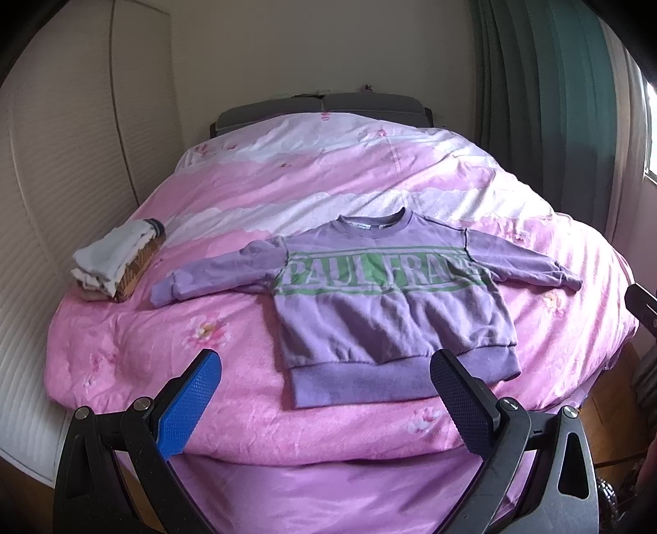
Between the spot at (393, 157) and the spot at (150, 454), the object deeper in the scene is the spot at (393, 157).
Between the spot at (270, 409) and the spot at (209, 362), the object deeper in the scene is the spot at (270, 409).
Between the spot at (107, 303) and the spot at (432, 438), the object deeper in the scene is the spot at (107, 303).
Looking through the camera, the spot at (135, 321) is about 37 cm away.
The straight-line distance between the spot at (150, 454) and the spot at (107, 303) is 61 cm.
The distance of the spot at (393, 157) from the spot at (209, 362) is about 77 cm.
